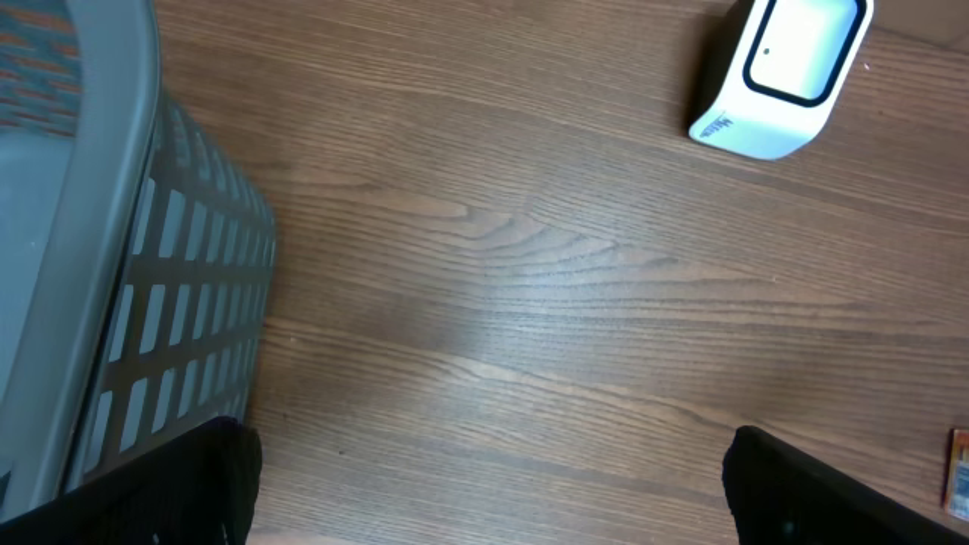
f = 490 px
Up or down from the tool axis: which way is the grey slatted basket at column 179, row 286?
down
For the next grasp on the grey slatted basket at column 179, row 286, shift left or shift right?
left
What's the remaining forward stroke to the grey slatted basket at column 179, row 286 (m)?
0.110 m
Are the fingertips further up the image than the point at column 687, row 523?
yes
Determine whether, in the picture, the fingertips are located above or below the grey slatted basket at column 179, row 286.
below
